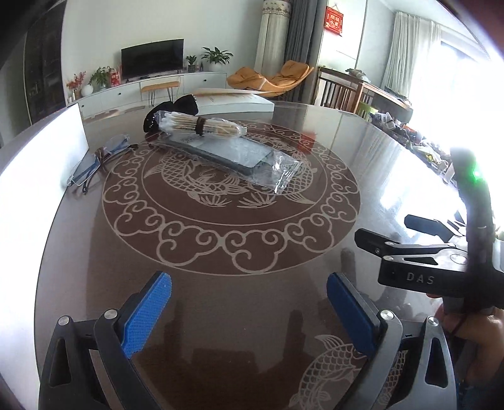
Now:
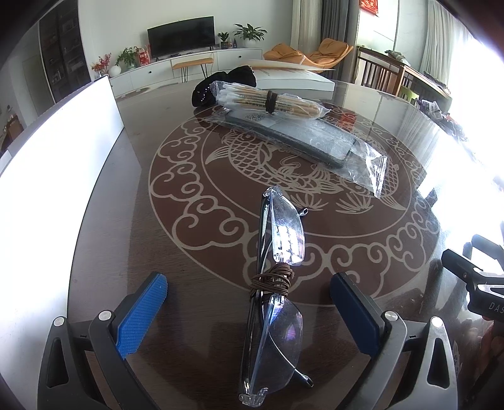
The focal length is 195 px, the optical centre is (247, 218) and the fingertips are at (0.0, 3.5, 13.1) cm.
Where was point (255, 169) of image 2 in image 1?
[178, 180]
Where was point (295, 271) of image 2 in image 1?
[194, 249]
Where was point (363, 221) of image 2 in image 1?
[262, 213]
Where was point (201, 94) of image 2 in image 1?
[149, 121]
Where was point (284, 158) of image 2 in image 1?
[204, 170]
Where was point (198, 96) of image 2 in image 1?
[147, 124]
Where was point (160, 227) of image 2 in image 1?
[106, 222]
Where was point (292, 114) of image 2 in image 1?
[217, 135]
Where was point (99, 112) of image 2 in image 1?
[68, 137]
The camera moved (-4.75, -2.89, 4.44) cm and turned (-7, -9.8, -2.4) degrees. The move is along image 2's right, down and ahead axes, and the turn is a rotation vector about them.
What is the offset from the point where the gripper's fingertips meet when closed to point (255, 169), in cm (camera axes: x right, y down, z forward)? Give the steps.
Match in image 1: (178, 180)
Lens distortion: too large to triangulate
Depth by eye ≈ 17.2 cm
Right of the camera ≈ 0.7 cm
Down from the camera ≈ -4.5 cm
From the fingertips = (right, down, depth) − fingertips = (0.7, -4.5, 17.2) − (0.0, 3.5, 13.1) = (0.7, -8.0, 4.1) cm
Between the fingers? no
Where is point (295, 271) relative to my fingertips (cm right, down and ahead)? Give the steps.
Match in image 1: (194, 249)
Lens distortion: small
Without the rotation = (194, 249) rotated by (7, 9.8, 2.4) degrees = (228, 223)
Disparity in x = 228 − 295 = -67 px
Pixels from centre = 228 − 247 = -19 px
Depth = (focal length × move right − pixels from centre × move ahead) / disparity = (195 × (-4.75) − (-19) × 4.44) / (-67) = (-926.25 − (-84.36)) / (-67) = -841.89 / (-67) = 12.6 cm
Right of the camera ≈ 3.3 cm
Down from the camera ≈ 3.6 cm
From the fingertips = (right, down, depth) − fingertips = (3.3, 3.6, 12.6) − (0.0, 3.5, 13.1) = (3.3, 0.1, -0.5) cm
Between the fingers? maybe
